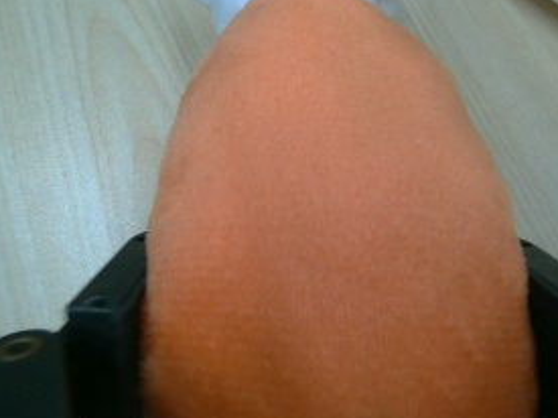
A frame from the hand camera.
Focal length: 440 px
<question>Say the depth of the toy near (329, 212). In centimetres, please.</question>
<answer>6.6</answer>
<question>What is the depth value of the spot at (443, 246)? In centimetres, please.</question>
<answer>6.6</answer>
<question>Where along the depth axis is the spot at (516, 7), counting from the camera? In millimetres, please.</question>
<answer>135</answer>
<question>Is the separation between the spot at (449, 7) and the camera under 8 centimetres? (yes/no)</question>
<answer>no</answer>
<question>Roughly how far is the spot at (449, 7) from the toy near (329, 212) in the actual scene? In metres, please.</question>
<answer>0.104</answer>
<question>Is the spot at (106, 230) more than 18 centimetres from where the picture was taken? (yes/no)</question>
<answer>no</answer>
